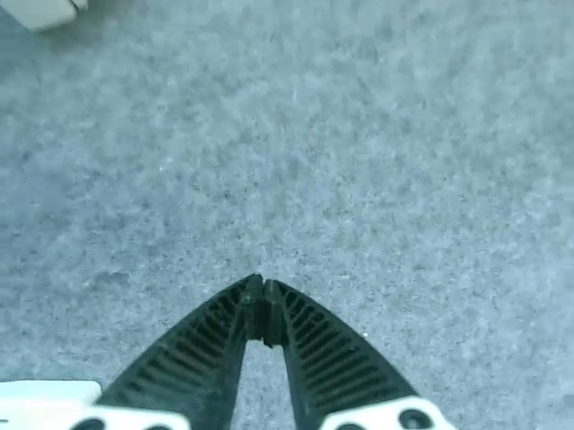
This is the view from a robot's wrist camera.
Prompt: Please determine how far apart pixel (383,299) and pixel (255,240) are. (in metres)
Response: 0.061 metres

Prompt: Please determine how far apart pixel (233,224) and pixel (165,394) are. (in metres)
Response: 0.093 metres

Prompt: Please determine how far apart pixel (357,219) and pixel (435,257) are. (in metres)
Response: 0.038 metres

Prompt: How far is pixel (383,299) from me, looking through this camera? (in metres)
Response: 0.174 metres

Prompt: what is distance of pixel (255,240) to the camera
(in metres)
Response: 0.170 metres

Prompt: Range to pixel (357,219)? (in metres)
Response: 0.171 metres

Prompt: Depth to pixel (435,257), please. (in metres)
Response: 0.175 metres

